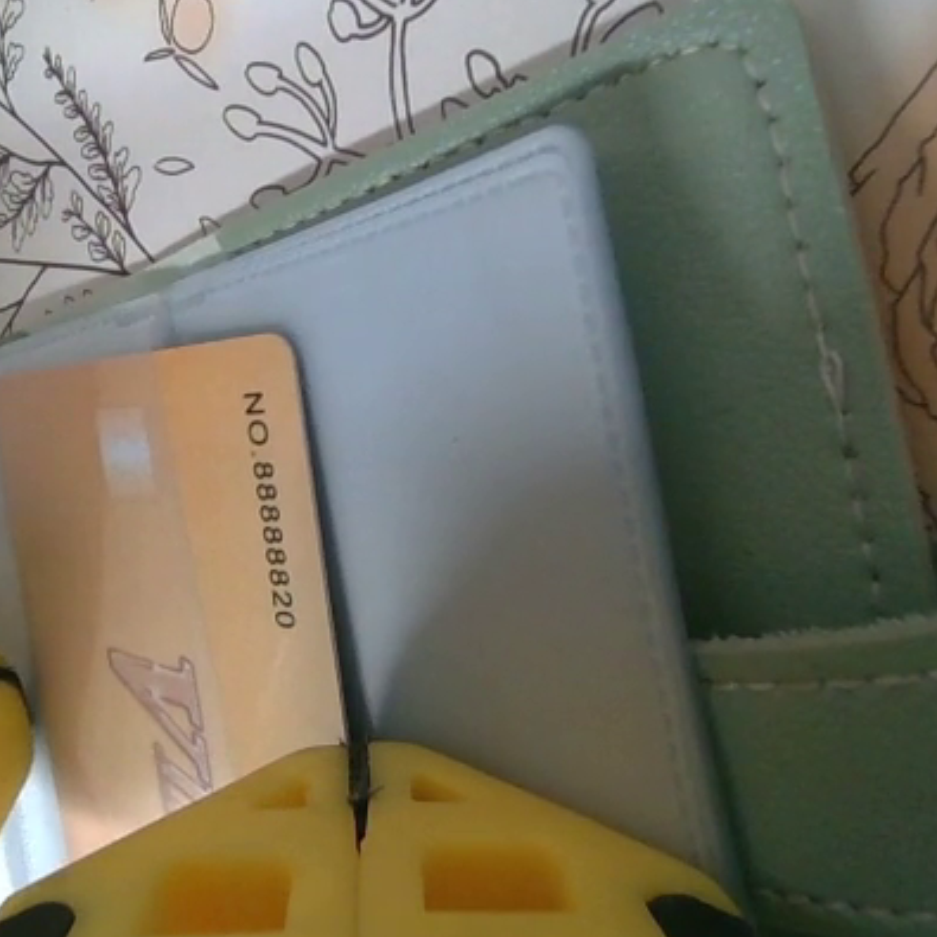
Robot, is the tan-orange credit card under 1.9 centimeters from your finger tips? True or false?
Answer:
false
